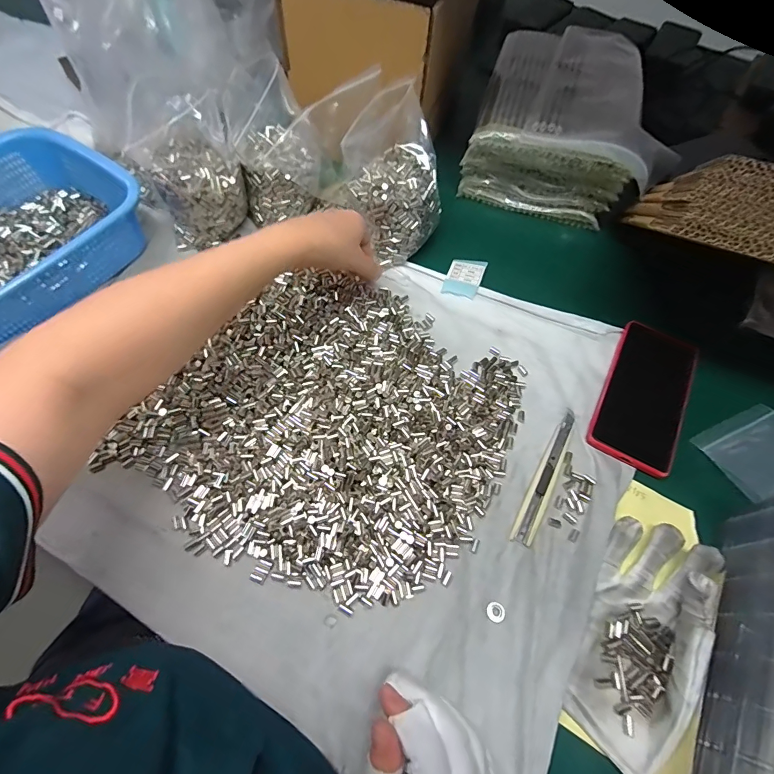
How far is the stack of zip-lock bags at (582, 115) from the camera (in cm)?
56.0
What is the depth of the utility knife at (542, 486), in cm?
38.3
